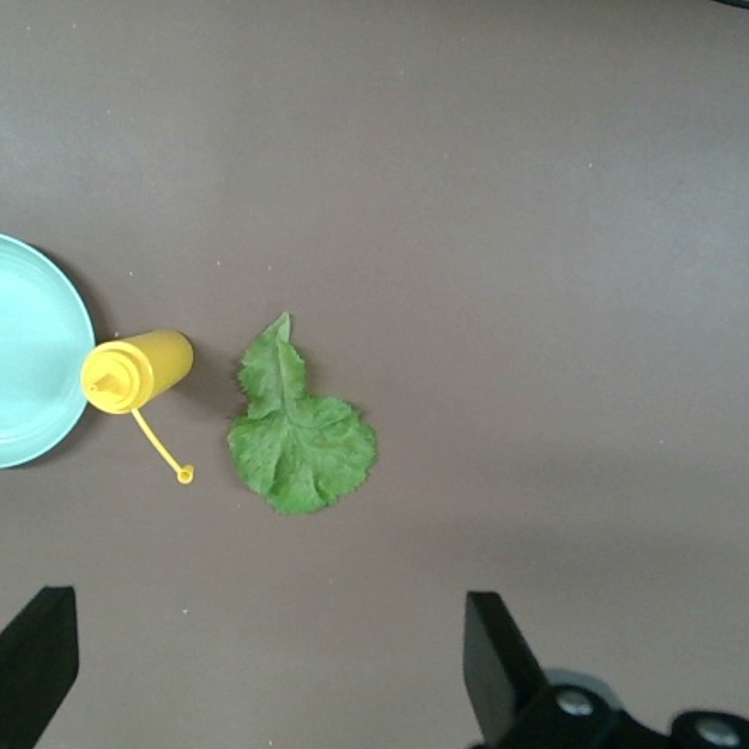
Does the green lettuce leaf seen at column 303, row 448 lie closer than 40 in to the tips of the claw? Yes
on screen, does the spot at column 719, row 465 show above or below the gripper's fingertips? Above
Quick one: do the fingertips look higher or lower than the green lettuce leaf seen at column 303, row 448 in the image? Lower
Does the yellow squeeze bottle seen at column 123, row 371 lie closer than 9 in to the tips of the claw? No
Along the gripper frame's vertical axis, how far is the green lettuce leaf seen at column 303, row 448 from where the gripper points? 2.2 in down
